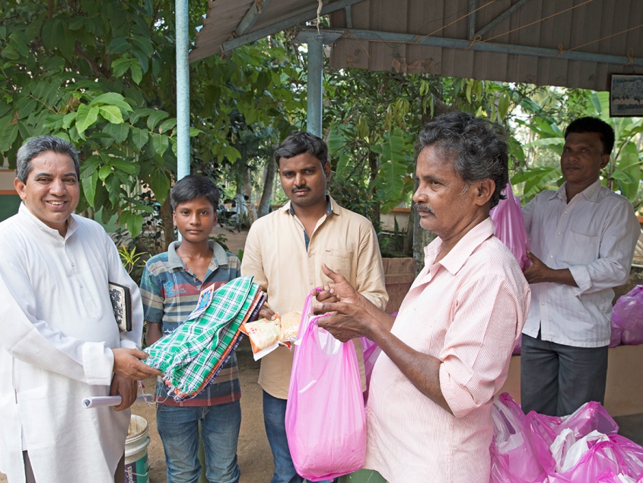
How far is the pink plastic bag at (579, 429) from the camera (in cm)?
208.6
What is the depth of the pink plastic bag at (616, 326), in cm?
410.2
